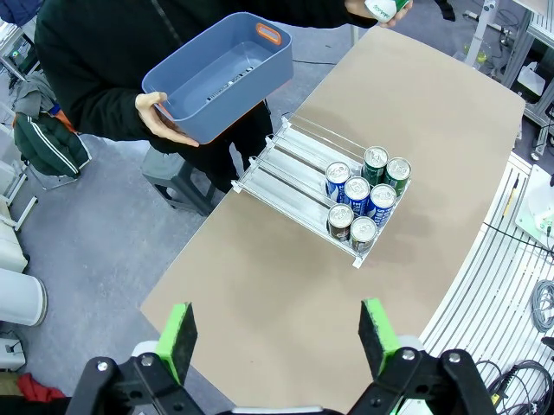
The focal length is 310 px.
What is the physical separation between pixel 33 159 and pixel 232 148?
4.698 feet

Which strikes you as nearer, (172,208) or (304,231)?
(304,231)

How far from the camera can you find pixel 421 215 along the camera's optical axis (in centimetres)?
70.0

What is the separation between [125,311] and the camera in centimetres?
169.7

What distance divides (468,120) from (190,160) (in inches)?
36.20

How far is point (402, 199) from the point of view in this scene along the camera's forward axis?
722 mm

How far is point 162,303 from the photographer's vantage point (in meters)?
0.752

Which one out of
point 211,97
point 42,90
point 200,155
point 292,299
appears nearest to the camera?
point 211,97

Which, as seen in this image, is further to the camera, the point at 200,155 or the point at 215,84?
the point at 200,155

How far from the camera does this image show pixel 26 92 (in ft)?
4.682

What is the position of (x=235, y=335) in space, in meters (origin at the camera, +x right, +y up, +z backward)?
(-0.099, -0.299, -0.691)

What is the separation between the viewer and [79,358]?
162.1cm

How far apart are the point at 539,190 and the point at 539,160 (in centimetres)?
114.9

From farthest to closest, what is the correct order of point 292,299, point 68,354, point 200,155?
point 68,354 > point 200,155 > point 292,299

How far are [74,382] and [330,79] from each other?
2.303 m

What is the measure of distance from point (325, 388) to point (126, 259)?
1.617m

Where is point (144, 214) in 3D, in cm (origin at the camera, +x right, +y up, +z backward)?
(-87.3, -3.1, -190.7)

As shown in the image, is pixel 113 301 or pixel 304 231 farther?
pixel 113 301

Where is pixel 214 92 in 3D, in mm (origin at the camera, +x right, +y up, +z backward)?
(-142, 264, -652)

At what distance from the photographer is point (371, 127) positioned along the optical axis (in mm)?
802

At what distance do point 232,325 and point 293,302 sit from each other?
0.514 feet

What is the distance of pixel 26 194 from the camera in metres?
2.237

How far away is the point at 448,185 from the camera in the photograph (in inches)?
27.88
